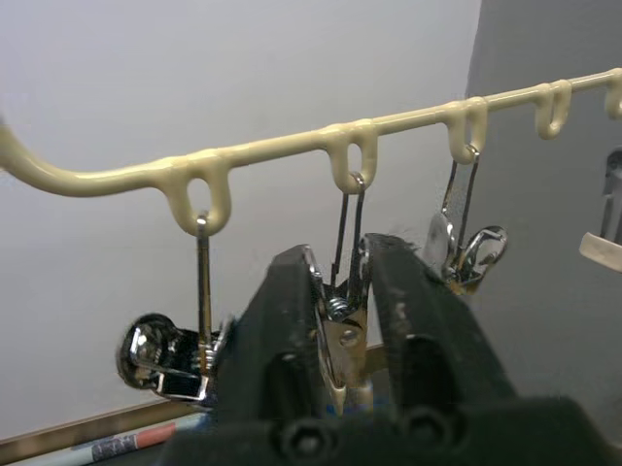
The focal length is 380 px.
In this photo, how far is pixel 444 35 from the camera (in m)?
0.78

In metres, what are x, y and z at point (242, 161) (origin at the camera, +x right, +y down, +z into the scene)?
(-0.017, -0.018, 0.094)

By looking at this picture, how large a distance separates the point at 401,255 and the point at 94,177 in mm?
72

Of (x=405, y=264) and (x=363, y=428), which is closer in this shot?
(x=363, y=428)

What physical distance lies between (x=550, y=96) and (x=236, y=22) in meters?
0.62

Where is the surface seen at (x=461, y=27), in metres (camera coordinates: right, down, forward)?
(0.310, -0.424, 0.784)

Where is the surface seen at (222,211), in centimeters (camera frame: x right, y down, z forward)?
(-2.4, -0.6, 10.2)

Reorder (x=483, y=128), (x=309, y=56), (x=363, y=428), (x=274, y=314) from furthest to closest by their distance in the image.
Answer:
(x=309, y=56), (x=483, y=128), (x=274, y=314), (x=363, y=428)

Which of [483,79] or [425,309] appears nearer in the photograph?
[425,309]

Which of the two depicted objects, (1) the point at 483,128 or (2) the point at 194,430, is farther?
(1) the point at 483,128

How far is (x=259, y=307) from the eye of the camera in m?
0.08

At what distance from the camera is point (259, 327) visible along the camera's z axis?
0.239 feet

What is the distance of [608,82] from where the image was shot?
0.18 metres

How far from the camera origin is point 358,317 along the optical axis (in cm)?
11.1

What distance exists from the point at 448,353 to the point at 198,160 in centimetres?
6.9

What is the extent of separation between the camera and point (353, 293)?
0.353ft

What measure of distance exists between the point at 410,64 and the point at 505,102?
709 millimetres

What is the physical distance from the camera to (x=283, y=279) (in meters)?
0.09

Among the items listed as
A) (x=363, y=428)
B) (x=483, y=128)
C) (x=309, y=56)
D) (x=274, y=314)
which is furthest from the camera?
(x=309, y=56)

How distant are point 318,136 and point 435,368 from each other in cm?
6.1

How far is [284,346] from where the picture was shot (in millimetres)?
68

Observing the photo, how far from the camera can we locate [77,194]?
10.2 centimetres
